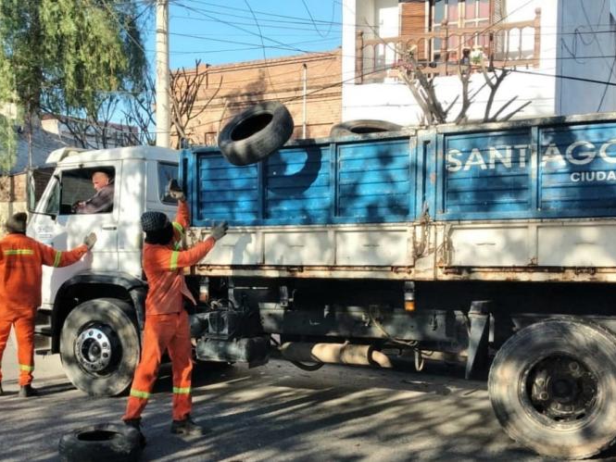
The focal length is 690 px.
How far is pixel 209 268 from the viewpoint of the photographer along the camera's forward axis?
6084 mm

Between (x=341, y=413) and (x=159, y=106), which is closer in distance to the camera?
(x=341, y=413)

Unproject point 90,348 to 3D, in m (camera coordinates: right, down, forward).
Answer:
(-2.03, 1.10, 6.52)

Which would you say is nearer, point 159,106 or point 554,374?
point 554,374

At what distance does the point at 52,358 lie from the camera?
886cm

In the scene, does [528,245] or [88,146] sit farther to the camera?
[88,146]

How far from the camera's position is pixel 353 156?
18.0ft

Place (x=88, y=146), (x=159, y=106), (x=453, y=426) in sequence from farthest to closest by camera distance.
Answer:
(x=88, y=146) > (x=159, y=106) > (x=453, y=426)

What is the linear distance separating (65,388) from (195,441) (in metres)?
2.50

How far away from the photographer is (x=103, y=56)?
43.2ft

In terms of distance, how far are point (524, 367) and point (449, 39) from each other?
10.3 meters

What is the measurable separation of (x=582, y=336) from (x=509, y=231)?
865 millimetres

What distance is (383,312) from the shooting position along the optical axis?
223 inches

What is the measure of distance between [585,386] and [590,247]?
973 millimetres

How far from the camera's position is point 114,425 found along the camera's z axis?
15.6ft

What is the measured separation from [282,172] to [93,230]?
2.15 meters

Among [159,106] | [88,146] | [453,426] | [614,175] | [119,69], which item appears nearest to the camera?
[614,175]

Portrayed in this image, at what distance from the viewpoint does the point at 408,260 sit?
16.9 ft

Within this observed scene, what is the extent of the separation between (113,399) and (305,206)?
262cm

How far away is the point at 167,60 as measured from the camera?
460 inches

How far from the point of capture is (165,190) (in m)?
6.72

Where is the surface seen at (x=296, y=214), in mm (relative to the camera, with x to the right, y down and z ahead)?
(-91, -138, 5719)

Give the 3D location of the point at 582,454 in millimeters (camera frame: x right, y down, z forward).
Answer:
(1834, 1493, 4550)
